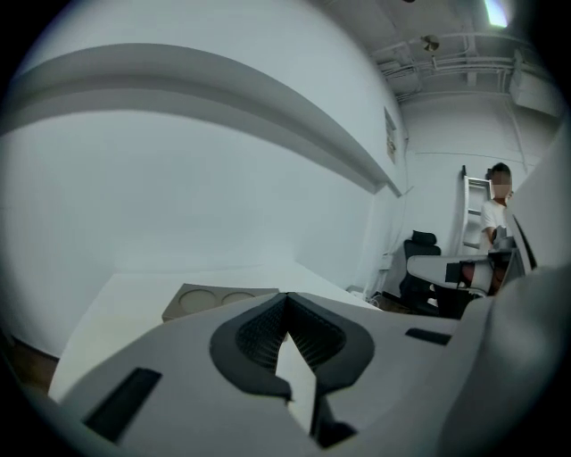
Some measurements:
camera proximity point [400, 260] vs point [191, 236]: Point [191, 236]
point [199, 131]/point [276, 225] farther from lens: Point [276, 225]
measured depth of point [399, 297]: 147.6 centimetres
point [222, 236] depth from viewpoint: 49.9 centimetres
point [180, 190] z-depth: 38.4 centimetres
